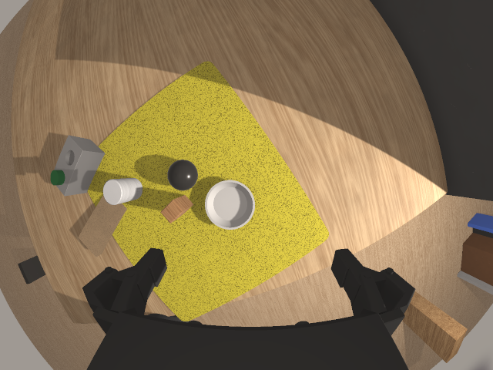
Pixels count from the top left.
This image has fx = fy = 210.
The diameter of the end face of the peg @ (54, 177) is 2.4 cm.
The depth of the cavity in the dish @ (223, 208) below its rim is 1.1 cm.
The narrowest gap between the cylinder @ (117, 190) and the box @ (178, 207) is 5.8 cm.
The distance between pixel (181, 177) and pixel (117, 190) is 9.0 cm.
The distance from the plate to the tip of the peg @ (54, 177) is 1.5 cm.
